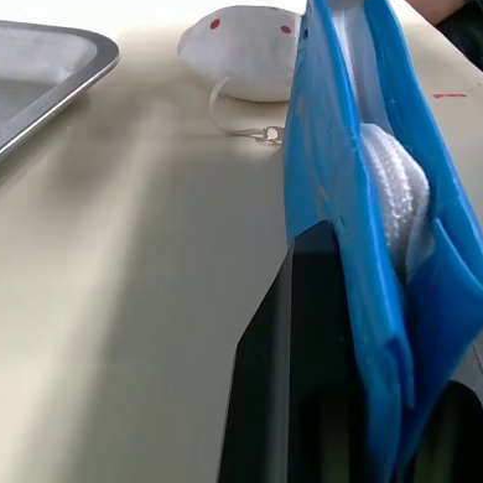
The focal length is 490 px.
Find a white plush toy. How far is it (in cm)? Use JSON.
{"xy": [239, 46], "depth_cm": 23.8}
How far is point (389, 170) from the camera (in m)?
0.07
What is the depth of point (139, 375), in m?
0.12
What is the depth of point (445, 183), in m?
0.07
